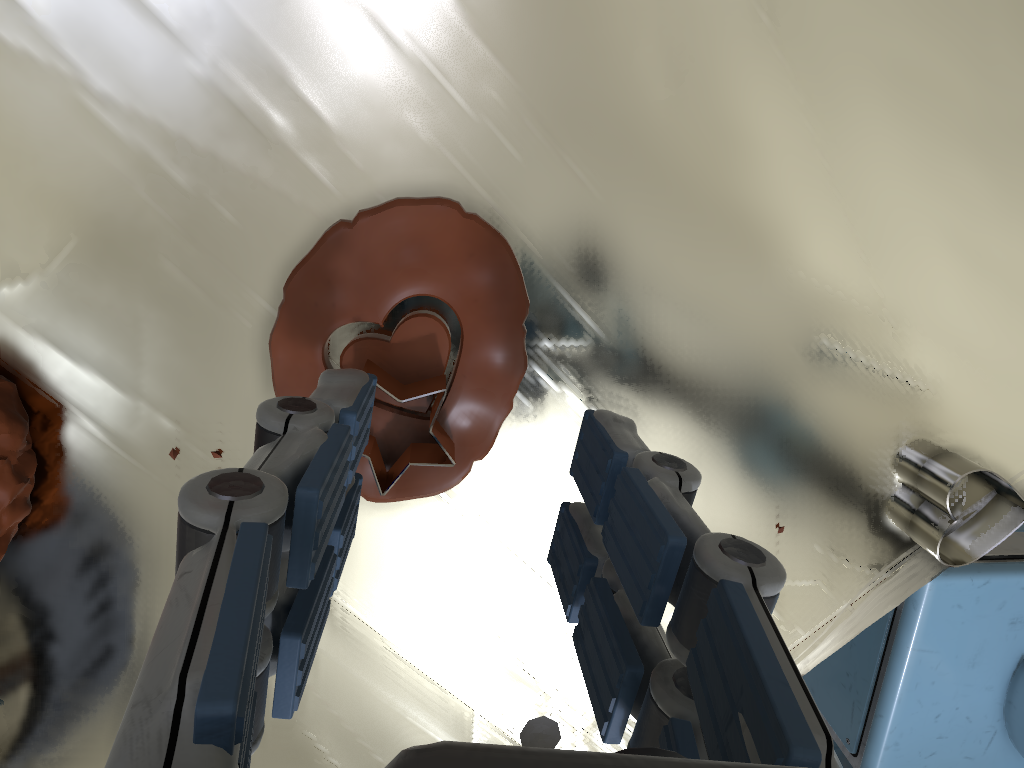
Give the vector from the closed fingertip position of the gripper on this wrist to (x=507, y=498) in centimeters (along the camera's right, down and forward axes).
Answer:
(0.9, 1.3, 8.2)

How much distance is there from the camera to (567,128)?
0.621 ft

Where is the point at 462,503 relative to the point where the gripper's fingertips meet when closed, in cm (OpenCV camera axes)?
(-0.8, 1.4, 8.0)

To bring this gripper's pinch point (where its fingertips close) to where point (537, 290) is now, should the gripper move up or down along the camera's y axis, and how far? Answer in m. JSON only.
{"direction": "up", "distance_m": 0.062}

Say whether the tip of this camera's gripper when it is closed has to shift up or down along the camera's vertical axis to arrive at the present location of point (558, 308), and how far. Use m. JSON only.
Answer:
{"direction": "up", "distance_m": 0.056}

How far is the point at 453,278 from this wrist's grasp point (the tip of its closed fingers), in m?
0.079

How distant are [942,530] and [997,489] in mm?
36

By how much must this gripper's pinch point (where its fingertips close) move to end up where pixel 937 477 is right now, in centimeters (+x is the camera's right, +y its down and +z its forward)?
(17.4, 0.6, 8.7)

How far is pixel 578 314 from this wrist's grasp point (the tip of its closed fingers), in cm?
8.8

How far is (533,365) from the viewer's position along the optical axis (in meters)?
0.212

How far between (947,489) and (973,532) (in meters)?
0.037

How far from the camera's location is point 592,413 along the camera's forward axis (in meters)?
0.159

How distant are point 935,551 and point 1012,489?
0.118ft

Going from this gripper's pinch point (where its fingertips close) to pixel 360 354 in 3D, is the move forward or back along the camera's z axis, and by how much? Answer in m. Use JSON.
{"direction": "forward", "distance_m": 0.051}

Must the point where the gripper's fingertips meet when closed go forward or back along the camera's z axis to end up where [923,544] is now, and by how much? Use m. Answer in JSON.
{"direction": "forward", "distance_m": 0.097}

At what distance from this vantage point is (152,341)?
7.76 inches

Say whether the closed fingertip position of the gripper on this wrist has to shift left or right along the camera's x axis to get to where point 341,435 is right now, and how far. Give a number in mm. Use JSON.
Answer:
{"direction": "left", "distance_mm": 22}

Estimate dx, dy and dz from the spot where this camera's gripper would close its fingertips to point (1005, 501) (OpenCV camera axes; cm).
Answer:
(20.9, 1.7, 9.8)

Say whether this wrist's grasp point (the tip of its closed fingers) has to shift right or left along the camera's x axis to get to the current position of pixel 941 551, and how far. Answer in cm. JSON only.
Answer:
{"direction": "right", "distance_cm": 18.5}

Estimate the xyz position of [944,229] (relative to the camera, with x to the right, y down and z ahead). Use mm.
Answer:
(150, -54, 211)
